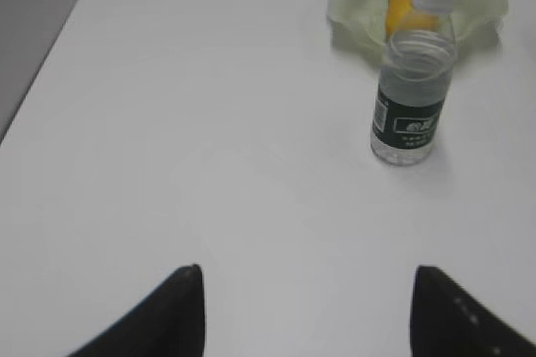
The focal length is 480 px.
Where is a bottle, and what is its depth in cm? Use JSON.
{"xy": [421, 52], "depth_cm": 36.4}
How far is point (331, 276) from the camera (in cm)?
37.7
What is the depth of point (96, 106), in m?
0.52
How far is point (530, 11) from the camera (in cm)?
61.6
